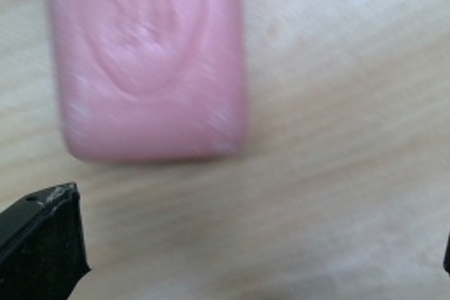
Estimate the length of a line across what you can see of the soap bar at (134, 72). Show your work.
Physical size ≈ 5.2 cm
Endpoints: (56, 72), (245, 72)
Size in pixels = 245 - 56 = 189 px
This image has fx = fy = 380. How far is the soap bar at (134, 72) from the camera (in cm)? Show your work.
Depth = focal length * physical size / size in pixels = 380 * 5.2 / 189 = 10.5 cm
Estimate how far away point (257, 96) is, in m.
0.131
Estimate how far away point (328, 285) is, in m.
0.144
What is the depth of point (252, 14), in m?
0.126
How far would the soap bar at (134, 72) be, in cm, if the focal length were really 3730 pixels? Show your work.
Depth = focal length * physical size / size in pixels = 3730 * 5.2 / 189 = 102.6 cm
